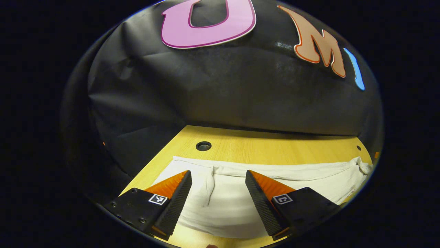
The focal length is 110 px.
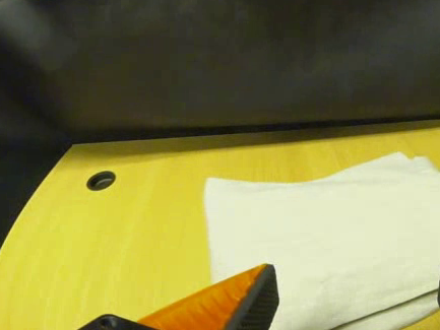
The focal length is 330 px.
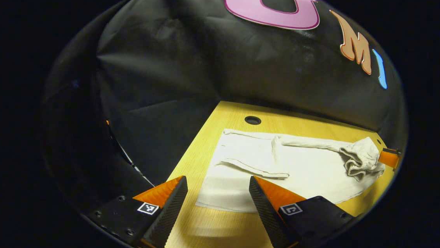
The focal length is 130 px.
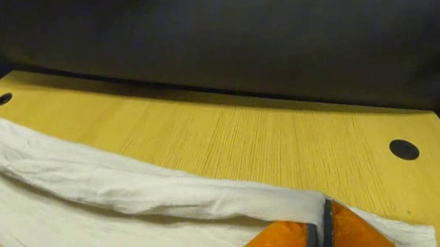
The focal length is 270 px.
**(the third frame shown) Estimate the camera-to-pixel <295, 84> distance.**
The camera is 0.328 m from pixel <295, 84>.

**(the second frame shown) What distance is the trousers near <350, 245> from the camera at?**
The trousers near <350, 245> sits about 0.284 m away.

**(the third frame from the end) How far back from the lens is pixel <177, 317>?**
It's 0.113 m away.

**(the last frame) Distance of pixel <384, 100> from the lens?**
Around 0.414 m.

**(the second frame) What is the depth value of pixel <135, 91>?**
0.477 m.

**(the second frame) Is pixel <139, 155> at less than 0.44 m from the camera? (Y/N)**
N

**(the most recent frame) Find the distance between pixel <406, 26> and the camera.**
The camera is 0.296 m from pixel <406, 26>.

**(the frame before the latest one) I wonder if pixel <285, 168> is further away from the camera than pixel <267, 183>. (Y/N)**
Y

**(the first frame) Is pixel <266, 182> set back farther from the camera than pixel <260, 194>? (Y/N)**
Y

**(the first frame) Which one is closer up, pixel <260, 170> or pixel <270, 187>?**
Pixel <270, 187> is the nearer one.

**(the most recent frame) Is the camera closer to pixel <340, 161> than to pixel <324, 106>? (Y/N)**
Y

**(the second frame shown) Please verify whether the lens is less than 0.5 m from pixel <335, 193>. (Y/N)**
Y

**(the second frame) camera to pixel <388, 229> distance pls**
That's 0.282 m.

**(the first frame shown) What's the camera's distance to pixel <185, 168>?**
Close to 0.258 m.

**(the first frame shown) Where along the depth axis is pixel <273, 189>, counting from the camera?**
I'd estimate 0.082 m.

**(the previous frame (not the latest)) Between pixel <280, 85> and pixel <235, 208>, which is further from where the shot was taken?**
Pixel <280, 85> sits farther back.

